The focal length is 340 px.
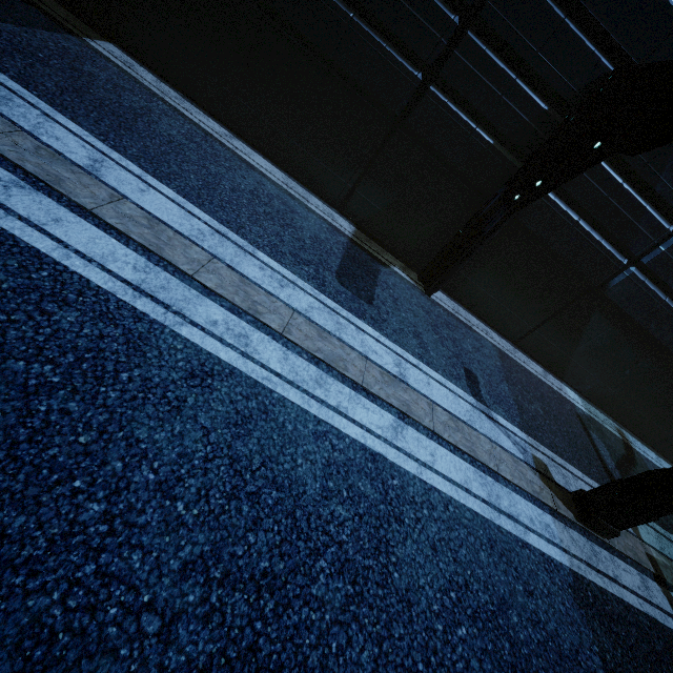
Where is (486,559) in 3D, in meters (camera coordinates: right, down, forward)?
(1.67, 2.49, 3.75)

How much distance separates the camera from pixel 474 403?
5.94 m

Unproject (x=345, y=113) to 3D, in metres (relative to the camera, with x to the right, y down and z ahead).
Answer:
(0.19, -4.67, 7.04)

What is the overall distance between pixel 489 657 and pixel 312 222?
6.83 metres

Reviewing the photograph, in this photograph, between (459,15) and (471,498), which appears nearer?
(471,498)

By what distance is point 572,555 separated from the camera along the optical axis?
4703mm

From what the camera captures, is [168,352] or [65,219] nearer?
[168,352]

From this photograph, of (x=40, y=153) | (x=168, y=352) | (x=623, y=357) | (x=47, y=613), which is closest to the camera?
(x=47, y=613)

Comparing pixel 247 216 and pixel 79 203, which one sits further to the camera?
pixel 247 216

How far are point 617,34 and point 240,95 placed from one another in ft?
22.6

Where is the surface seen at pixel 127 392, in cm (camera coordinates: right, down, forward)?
(-169, 46, 272)

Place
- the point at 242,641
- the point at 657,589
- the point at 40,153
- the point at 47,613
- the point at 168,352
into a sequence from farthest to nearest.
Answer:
the point at 657,589 > the point at 40,153 > the point at 168,352 > the point at 242,641 > the point at 47,613

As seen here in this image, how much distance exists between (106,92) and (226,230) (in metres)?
3.39

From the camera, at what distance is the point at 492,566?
12.3ft

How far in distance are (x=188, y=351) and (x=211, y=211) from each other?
9.05 ft

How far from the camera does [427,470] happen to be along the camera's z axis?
4.14 metres

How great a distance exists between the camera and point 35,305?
275 cm

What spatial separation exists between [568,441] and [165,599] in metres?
7.96

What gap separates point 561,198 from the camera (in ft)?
23.6

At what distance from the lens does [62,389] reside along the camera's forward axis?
2477 mm

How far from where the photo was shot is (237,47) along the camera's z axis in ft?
22.1

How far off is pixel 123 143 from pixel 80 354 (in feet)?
12.7

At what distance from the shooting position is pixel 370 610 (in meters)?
2.71
